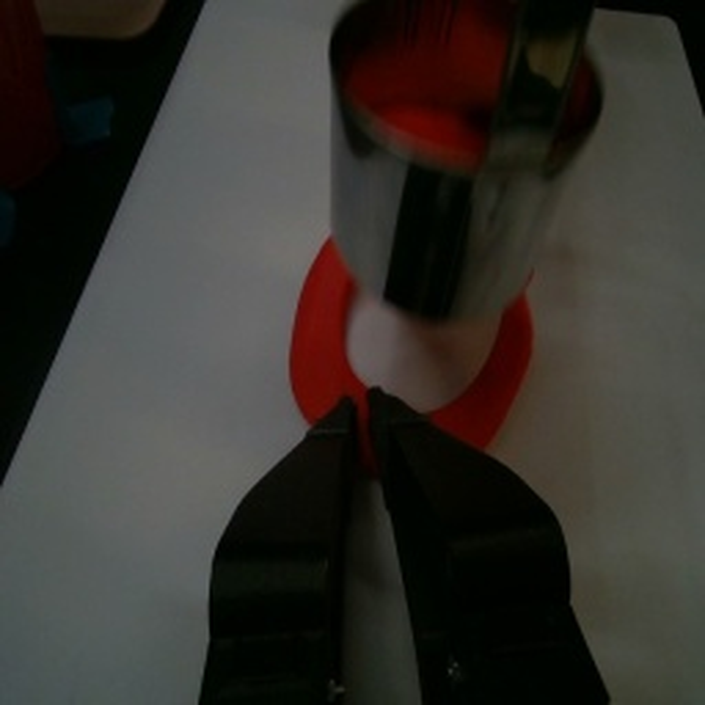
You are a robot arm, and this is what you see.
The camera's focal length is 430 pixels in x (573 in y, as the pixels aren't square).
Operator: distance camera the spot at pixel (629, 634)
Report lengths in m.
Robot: I'd estimate 0.123 m.
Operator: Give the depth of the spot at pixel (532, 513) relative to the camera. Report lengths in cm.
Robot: I'd estimate 7.6 cm.
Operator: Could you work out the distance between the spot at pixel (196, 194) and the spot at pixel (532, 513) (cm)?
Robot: My estimate is 15.9 cm.
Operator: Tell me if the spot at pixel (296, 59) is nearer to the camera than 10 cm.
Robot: No.
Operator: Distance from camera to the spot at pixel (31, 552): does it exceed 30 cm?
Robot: No.
